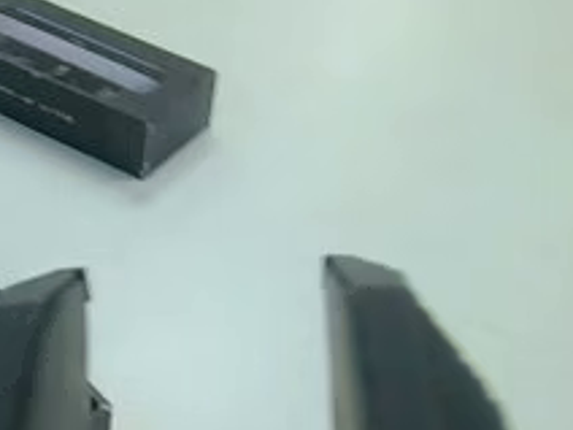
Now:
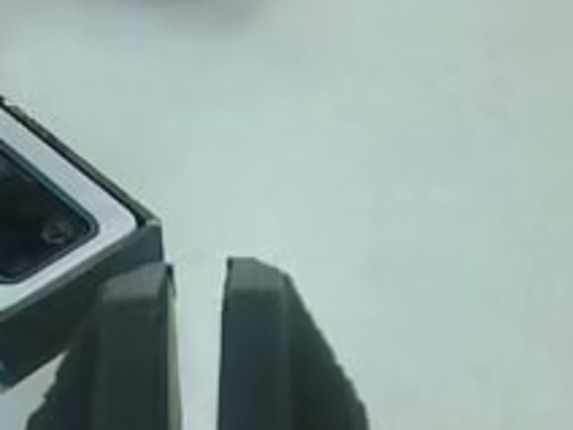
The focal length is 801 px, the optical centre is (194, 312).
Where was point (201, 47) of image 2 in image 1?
[149, 215]
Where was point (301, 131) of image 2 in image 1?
[233, 310]
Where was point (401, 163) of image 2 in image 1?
[317, 350]
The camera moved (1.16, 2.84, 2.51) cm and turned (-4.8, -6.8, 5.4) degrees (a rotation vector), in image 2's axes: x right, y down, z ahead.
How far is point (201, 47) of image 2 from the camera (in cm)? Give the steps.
Match in image 1: (149, 215)
Lens distortion: small
Without the rotation = (149, 215) rotated by (4.8, 6.8, -5.4) degrees = (232, 146)
Shift in y = 146 − 47 = 99 px
Pixels from centre = 146 − 312 = -166 px
Depth = (focal length × move down − pixels from centre × move ahead) ÷ shift = (801 × 2.84 − (-166) × 2.51) ÷ 99 = (2274.84 − (-416.66)) ÷ 99 = 2691.5 ÷ 99 = 27.2 cm
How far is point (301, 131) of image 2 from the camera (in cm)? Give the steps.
Match in image 1: (233, 310)
Lens distortion: small
Without the rotation = (233, 310) rotated by (4.8, 6.8, -5.4) degrees = (326, 234)
Shift in y = 234 − 131 = 103 px
Pixels from centre = 234 − 312 = -78 px
Depth = (focal length × move down − pixels from centre × move ahead) ÷ shift = (801 × 2.84 − (-78) × 2.51) ÷ 103 = (2274.84 − (-195.78)) ÷ 103 = 2470.62 ÷ 103 = 24.0 cm
